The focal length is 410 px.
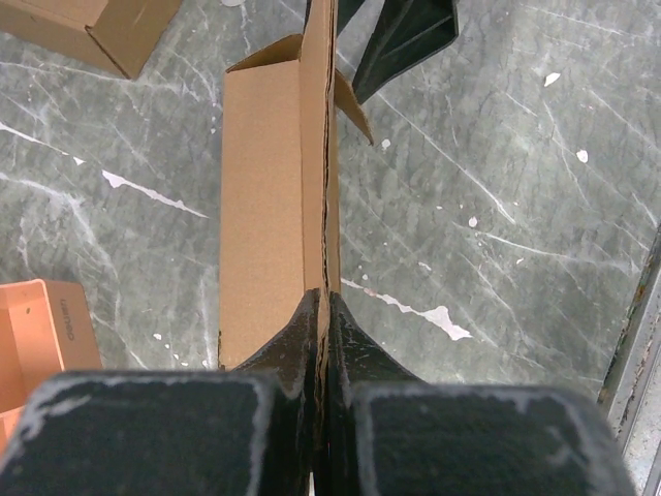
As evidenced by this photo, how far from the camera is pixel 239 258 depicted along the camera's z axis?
23.6 centimetres

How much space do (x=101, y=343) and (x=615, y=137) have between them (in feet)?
1.460

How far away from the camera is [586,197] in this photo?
1.052 feet

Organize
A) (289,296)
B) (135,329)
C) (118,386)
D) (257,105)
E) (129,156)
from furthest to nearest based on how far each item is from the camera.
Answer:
(129,156) > (135,329) > (257,105) > (289,296) > (118,386)

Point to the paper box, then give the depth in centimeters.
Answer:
[270, 207], 23.5 centimeters

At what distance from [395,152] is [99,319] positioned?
27.3 centimetres

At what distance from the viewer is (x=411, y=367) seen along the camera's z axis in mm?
305

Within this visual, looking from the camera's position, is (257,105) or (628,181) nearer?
(257,105)

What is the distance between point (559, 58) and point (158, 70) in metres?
0.345

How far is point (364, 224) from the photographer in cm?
32.3

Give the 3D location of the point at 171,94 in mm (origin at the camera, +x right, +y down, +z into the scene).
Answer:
(-136, -135, 347)

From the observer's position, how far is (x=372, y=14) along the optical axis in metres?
0.352

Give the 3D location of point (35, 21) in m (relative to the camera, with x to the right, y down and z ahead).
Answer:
(-0.227, -0.178, 0.310)

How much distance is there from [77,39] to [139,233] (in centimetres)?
15.5

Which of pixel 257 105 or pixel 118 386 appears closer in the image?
pixel 118 386

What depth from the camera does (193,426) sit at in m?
0.031

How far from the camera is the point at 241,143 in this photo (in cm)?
24.4

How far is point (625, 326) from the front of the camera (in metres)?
0.305
